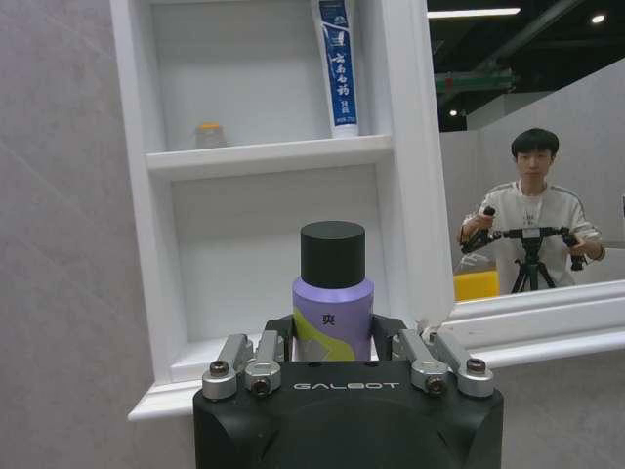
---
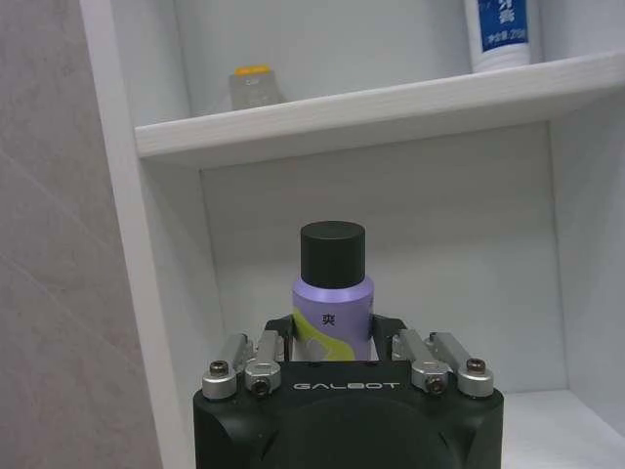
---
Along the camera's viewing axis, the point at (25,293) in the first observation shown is 46.0 centimeters out.
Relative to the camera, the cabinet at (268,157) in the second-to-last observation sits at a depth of 40.2 centimeters.
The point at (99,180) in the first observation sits 46.6 centimeters from the camera.
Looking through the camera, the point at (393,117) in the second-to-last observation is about 39.0 centimeters away.
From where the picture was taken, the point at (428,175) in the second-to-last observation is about 38.9 centimeters away.
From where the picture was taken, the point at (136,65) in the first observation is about 38.9 centimeters away.
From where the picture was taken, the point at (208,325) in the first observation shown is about 47.4 centimeters away.
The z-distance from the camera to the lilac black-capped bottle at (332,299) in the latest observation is 19.2 centimeters.
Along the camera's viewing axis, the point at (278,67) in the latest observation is 27.7 centimeters out.
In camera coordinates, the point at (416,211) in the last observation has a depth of 29.1 centimeters.
